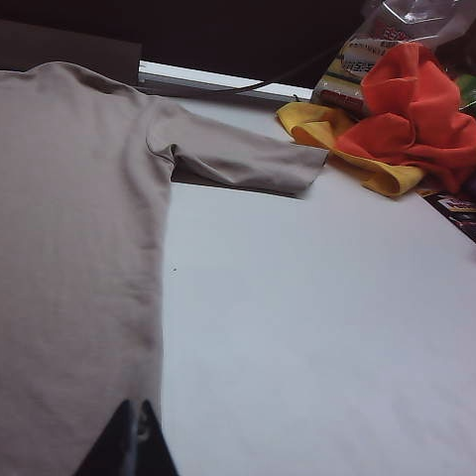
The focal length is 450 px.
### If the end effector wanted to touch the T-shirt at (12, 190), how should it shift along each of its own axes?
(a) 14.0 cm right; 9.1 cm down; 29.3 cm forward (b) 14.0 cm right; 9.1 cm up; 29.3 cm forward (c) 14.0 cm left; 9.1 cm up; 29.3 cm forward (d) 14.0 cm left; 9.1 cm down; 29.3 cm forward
d

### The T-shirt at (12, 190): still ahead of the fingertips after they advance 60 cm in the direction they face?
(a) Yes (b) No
b

